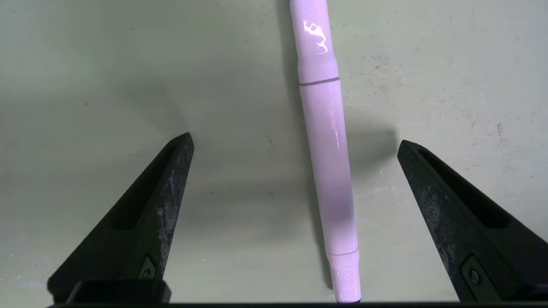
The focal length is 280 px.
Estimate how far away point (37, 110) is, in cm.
11.4
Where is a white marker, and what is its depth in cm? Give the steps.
Pixel: (327, 171)
Edge pixels: (310, 152), (347, 148)
Size in the image = sqrt((347 - 310)^2 + (152 - 148)^2) = 37 px
Actual size: about 1.5 cm
Distance from the camera = focal length * actual size / size in the image = 280 * 1.5 / 37 = 11.4 cm
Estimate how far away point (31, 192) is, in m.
0.125
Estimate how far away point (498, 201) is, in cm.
14.3
